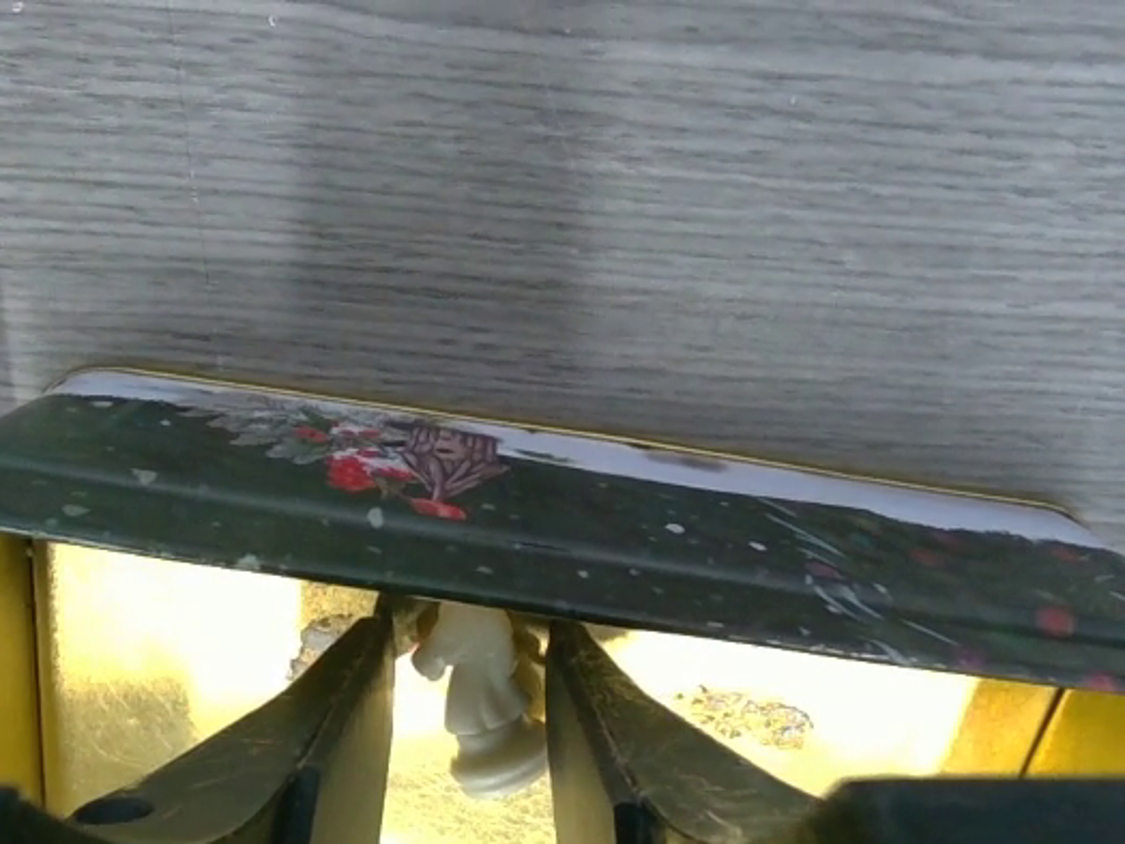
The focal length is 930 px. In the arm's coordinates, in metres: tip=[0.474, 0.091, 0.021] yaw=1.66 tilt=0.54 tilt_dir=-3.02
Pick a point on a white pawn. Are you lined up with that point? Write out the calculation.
White pawn: pixel (464, 645)
Going straight down, the gripper lands at: (463, 639)
Gap right in the picture ≈ 0.000 m
Gap up in the picture ≈ 0.000 m
Picture right, in the arm's axes = (cos(yaw), sin(yaw)) = (cos(1.66), sin(1.66)) = (-0.089, 0.996)
Picture up, in the arm's axes = (-sin(yaw), cos(yaw)) = (-0.996, -0.089)
Move = gap right × picture right + gap up × picture up = 0.000 × (-0.089, 0.996) + 0.000 × (-0.996, -0.089) = (0.000, 0.000) m
New position = tip + move = (0.474, 0.091) + (0.000, 0.000) = (0.474, 0.091) m
Distance to move = √(0.000² + 0.000²) = 0.000 m
Lined up (within 0.02 m)? 0.000 < 0.02, so yes
